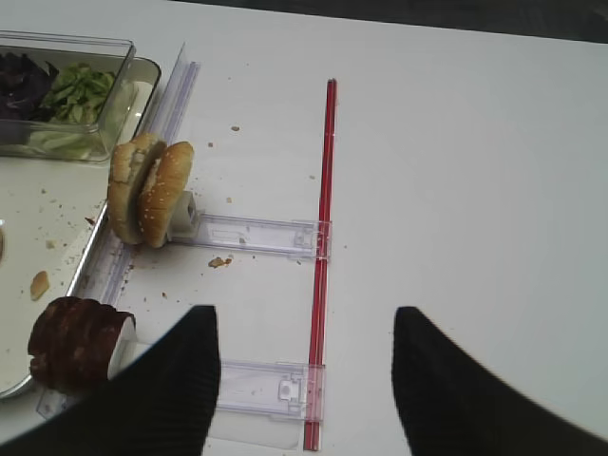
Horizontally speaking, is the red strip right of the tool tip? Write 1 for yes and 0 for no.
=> 1
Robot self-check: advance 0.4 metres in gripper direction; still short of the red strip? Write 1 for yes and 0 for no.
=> 0
